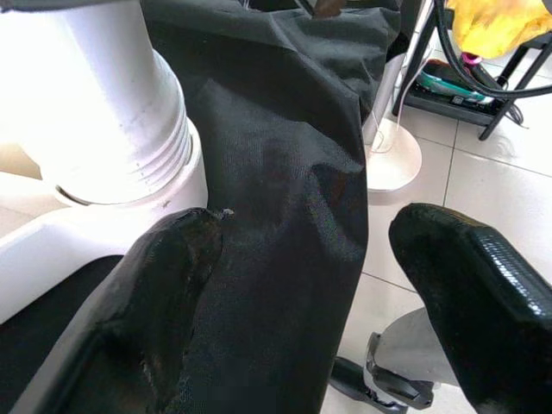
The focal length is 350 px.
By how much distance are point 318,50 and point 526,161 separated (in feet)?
3.386

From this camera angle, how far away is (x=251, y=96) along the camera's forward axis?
21.3 centimetres

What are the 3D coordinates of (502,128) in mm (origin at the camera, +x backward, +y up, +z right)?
(-1063, 246, 692)

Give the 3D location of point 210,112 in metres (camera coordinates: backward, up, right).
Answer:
(-0.206, 0.057, -0.040)

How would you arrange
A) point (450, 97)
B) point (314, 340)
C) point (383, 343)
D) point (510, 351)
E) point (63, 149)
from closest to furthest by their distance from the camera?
1. point (510, 351)
2. point (63, 149)
3. point (314, 340)
4. point (383, 343)
5. point (450, 97)

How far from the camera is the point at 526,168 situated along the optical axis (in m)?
0.981

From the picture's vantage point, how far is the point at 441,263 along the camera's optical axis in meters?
0.077

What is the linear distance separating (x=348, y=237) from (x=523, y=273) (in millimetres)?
114

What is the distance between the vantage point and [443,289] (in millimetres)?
76

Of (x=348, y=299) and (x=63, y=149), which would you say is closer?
(x=63, y=149)

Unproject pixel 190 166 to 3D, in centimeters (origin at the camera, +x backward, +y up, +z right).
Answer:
(-13.1, 1.6, -3.3)

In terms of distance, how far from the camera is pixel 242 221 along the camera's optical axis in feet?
0.556

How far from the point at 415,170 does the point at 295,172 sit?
0.822 m

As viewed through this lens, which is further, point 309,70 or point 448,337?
point 309,70

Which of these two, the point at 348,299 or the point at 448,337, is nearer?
the point at 448,337

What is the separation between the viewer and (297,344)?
14.2 cm

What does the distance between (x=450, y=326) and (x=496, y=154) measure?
1.125 meters

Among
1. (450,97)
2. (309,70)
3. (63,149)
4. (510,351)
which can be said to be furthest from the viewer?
(450,97)

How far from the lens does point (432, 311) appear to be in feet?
0.266

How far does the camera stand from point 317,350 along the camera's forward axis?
0.479ft

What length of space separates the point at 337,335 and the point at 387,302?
2.143 ft

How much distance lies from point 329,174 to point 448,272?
0.396 feet

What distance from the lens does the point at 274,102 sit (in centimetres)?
21.1
